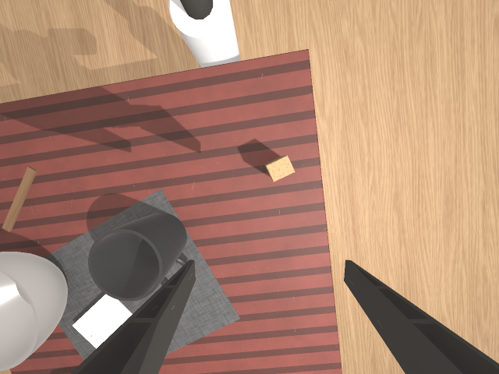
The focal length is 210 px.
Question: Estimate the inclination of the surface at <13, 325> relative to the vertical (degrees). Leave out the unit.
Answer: 32

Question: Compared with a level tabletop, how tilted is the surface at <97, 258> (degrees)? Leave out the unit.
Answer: 89

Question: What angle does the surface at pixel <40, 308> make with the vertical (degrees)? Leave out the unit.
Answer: 0

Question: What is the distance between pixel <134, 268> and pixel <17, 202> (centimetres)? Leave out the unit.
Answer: 25.7

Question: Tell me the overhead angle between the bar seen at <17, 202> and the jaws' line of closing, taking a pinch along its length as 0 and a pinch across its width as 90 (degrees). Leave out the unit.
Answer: 60

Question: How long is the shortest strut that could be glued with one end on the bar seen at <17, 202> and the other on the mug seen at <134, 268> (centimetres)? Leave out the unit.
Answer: 20.4

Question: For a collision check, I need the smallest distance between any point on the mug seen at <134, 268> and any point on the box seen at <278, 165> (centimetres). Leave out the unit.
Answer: 16.7

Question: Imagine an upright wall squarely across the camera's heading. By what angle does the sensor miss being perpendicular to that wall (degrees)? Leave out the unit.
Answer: 8

